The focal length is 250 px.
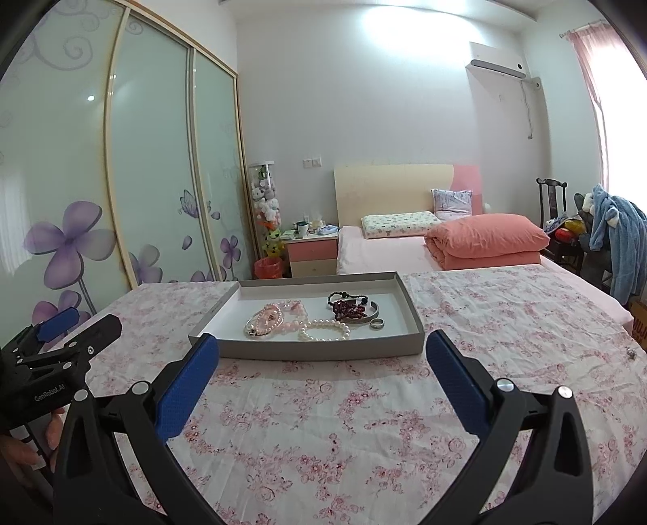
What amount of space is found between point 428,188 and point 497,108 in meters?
1.375

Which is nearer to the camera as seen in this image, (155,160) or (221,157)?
(155,160)

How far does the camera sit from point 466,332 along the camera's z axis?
30.8 centimetres

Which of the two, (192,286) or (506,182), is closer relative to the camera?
(192,286)

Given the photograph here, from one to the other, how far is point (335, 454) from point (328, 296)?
316mm

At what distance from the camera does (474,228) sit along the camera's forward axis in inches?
45.77

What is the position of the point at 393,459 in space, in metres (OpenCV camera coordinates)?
(0.060, 0.170, 0.158)

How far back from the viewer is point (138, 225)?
3.318 feet

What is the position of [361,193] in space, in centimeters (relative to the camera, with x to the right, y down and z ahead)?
(35.5, -64.3, 225.2)

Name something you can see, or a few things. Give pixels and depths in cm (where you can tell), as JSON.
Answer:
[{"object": "shallow grey tray", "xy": [324, 350], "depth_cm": 29.3}, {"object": "white pearl bracelet", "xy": [324, 329]}, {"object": "silver bangle", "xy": [371, 317]}, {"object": "pink floral cloth", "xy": [344, 424], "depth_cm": 20.6}, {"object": "pink bead bracelet", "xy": [269, 319]}]

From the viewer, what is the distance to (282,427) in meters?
0.206

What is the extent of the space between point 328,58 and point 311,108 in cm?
60.7

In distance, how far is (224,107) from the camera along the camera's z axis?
6.085ft

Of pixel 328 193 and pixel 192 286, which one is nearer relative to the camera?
pixel 192 286

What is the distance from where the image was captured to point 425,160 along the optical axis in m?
2.149

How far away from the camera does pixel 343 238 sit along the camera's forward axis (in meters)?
2.017

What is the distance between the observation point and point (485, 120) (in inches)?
75.20

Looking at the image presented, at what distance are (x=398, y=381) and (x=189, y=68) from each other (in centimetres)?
214.5
